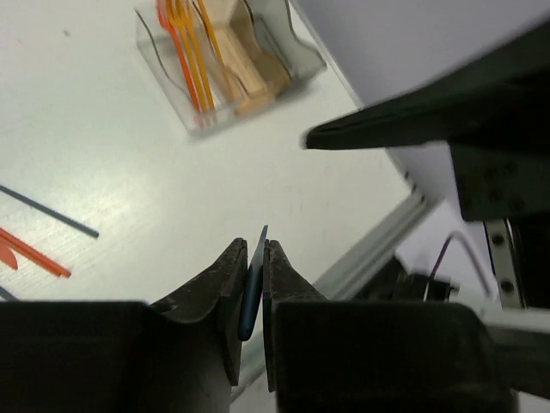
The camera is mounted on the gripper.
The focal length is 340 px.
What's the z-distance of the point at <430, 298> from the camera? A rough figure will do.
0.43 meters.
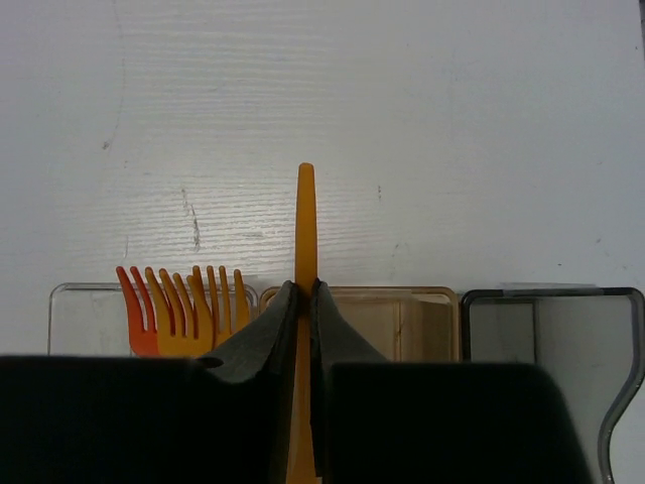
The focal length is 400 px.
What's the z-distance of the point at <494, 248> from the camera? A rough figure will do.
0.23 meters.
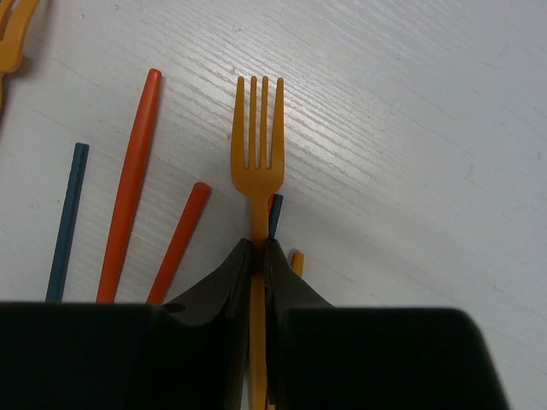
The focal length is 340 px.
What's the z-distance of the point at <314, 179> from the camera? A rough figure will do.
0.15 meters.
